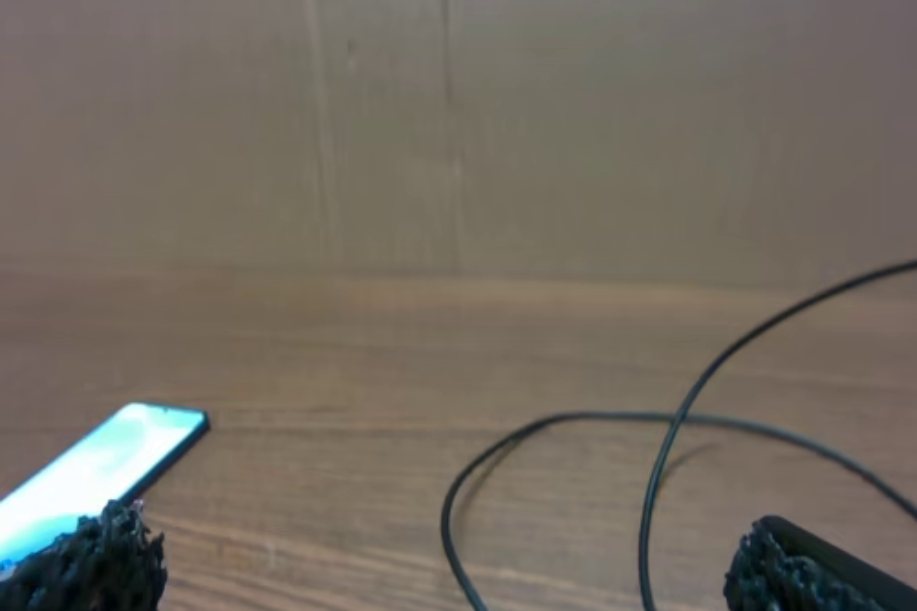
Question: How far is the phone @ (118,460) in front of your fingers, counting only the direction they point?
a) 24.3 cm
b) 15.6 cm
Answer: a

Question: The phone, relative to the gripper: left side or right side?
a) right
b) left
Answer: b

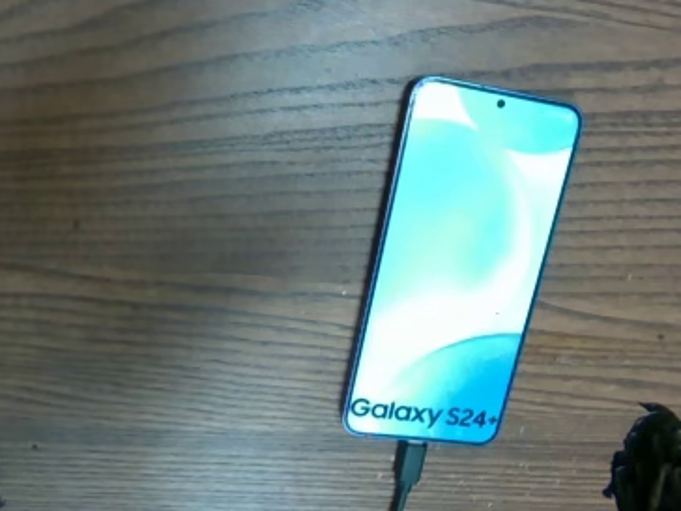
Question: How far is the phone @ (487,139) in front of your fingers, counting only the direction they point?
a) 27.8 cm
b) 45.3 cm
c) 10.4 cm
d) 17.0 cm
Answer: d

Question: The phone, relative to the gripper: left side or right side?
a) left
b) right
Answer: b

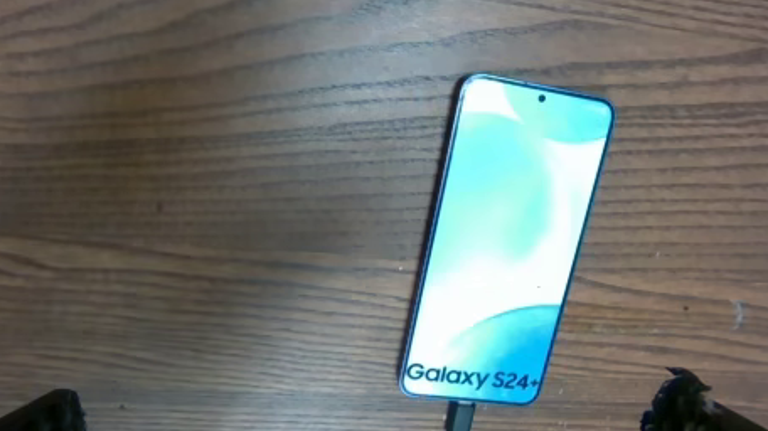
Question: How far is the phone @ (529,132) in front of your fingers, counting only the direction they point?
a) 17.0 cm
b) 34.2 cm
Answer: a

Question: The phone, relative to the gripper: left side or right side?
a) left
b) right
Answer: b

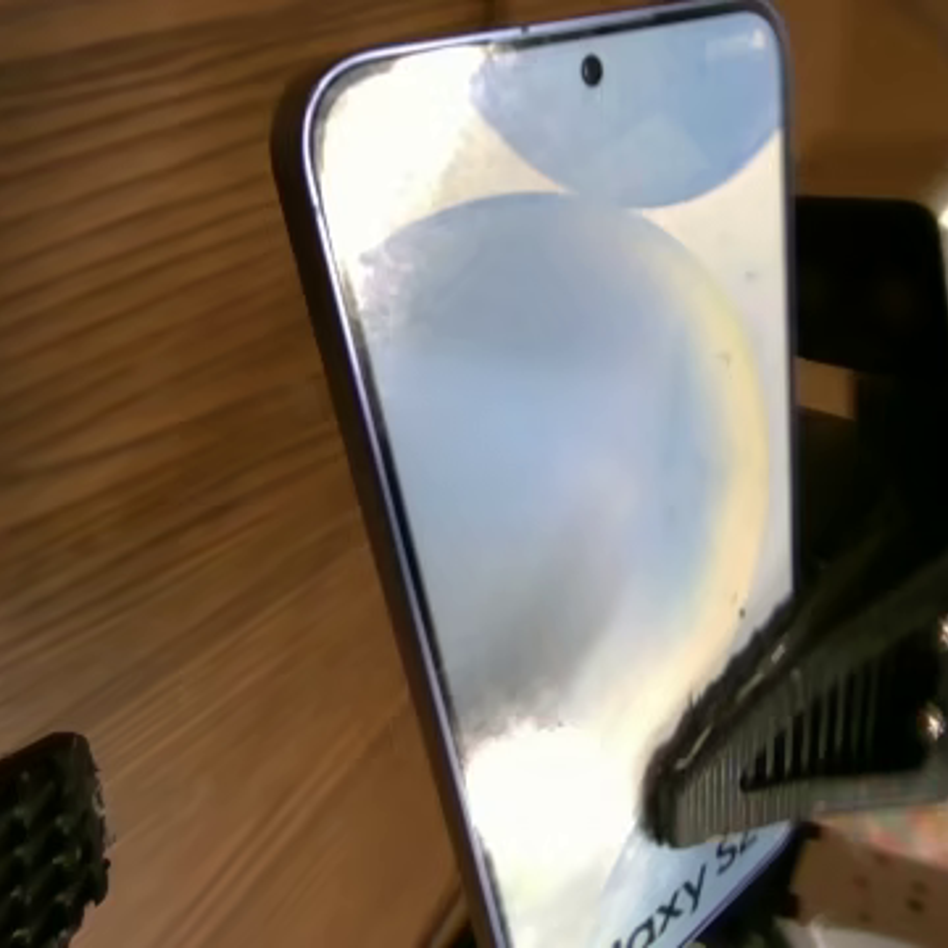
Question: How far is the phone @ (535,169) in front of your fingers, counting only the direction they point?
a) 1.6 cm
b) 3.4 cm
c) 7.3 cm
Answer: b

